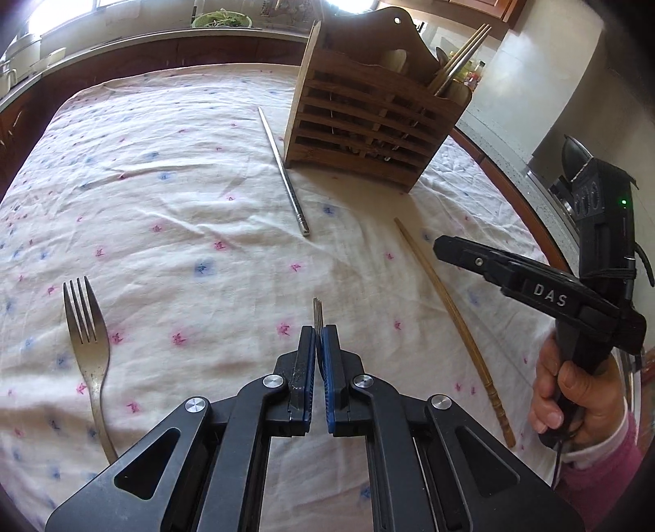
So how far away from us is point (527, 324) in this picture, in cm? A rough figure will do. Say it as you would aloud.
Twenty-one centimetres.
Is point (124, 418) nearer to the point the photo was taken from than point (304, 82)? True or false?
True.
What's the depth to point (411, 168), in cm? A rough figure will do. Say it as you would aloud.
Twenty-four centimetres.
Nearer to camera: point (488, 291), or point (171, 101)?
Point (488, 291).
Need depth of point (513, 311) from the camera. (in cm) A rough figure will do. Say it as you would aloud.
Twenty-one centimetres.
